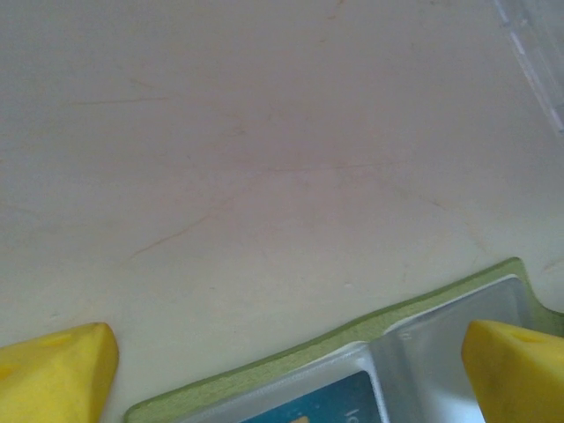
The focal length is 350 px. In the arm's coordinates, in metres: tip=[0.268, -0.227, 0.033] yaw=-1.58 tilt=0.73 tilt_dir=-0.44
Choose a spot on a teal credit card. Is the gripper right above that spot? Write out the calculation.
Teal credit card: at (345, 401)
Where the gripper would land: (268, 331)
Gap right in the image ~ 0.019 m
Gap up in the image ~ -0.019 m
Image right, in the arm's axes = (cos(yaw), sin(yaw)) = (cos(-1.58), sin(-1.58)) = (-0.009, -1.000)
Image up, in the arm's axes = (-sin(yaw), cos(yaw)) = (1.000, -0.009)
Move = gap right * image right + gap up * image up = 0.019 * (-0.009, -1.000) + (-0.019) * (1.000, -0.009) = (-0.019, -0.019) m
New position = tip + move = (0.268, -0.227) + (-0.019, -0.019) = (0.249, -0.246) m
Length of the move = sqrt((-0.019)**2 + (-0.019)**2) = 0.027 m
Lined up (within 0.02 m)? 0.027 >= 0.02, so no
